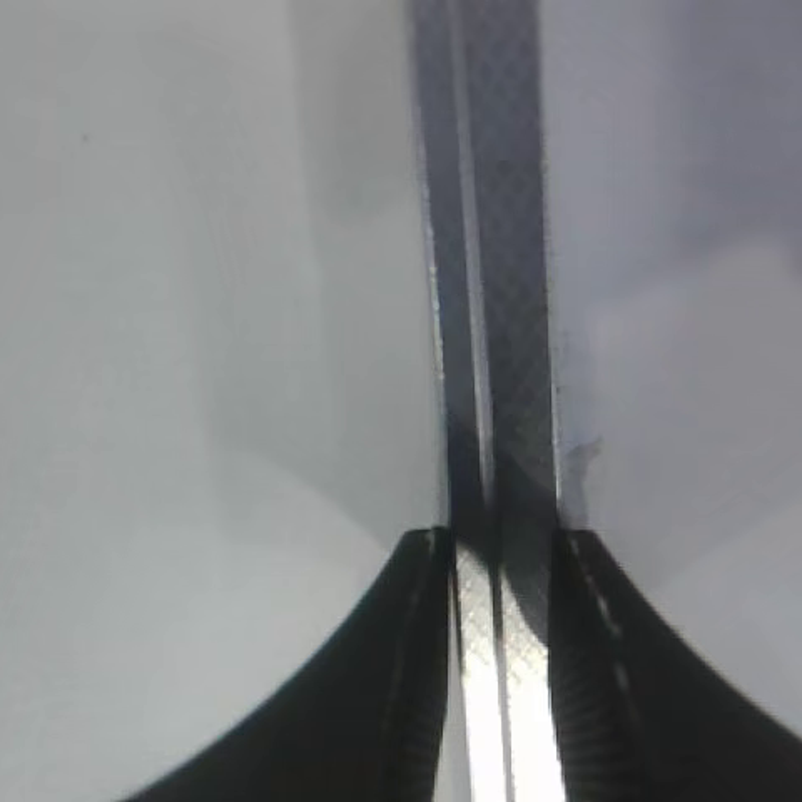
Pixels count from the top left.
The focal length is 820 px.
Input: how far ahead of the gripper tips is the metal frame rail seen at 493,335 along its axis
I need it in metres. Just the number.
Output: 0.016
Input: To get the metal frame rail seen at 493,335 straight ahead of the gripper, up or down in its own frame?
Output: up
